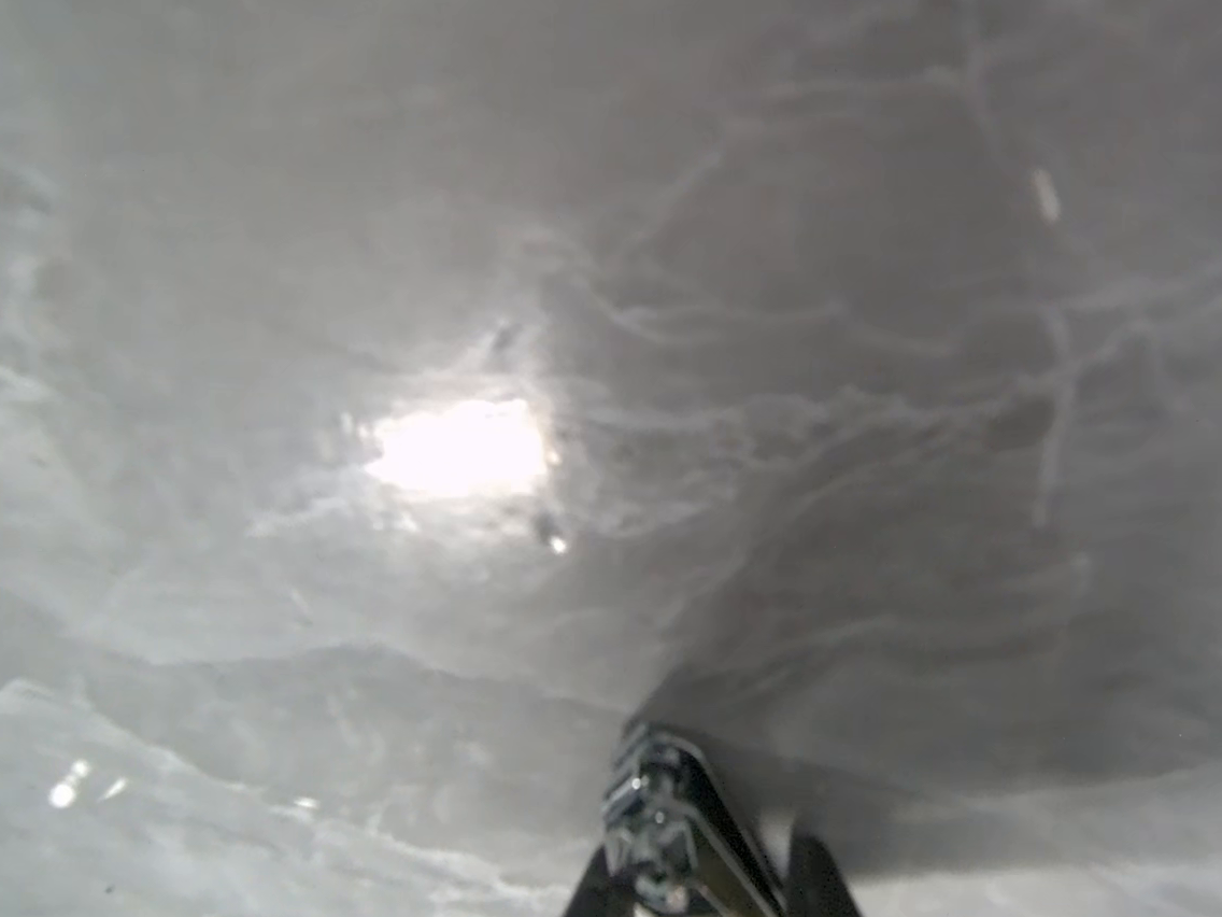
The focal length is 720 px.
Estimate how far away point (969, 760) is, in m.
0.089
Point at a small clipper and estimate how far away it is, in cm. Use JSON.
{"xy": [690, 861], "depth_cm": 8.6}
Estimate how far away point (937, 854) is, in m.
0.098
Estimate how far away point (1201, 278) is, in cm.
6.0
